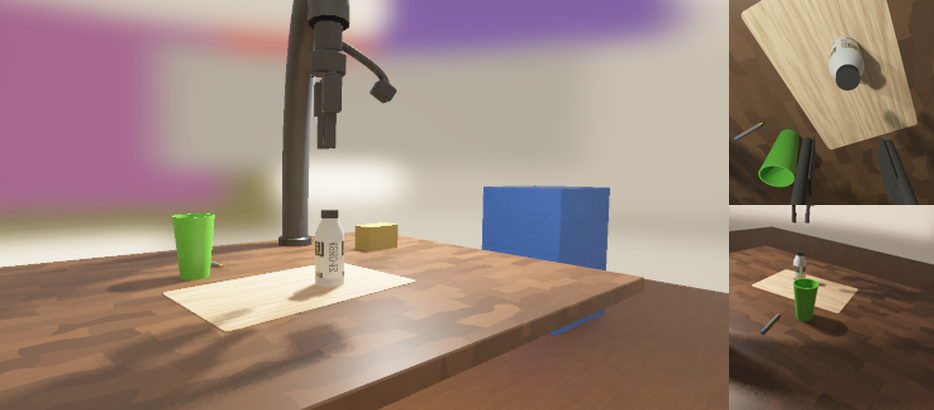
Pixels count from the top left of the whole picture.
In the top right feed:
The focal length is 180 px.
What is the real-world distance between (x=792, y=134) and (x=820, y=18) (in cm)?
26.2

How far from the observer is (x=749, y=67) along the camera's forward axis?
13.60 inches

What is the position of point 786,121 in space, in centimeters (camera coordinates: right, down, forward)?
(-10.6, 4.7, 41.8)

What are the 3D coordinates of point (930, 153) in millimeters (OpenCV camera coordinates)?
(259, 132, 461)

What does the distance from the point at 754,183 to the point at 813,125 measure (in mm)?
322

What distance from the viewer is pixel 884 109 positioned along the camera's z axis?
0.389 meters

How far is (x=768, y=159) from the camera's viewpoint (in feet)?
1.144

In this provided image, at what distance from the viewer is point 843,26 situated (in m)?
0.298

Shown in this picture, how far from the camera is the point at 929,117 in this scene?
1.306ft

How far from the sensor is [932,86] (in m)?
0.356

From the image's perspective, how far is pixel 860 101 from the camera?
0.378 meters

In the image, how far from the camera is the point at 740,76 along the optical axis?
356 mm

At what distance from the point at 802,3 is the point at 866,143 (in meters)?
0.341

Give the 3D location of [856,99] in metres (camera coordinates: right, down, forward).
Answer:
(0.053, -0.006, 0.377)

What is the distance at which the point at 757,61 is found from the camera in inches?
13.30

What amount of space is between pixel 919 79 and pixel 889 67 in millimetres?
69

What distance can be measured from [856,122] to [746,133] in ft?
0.888
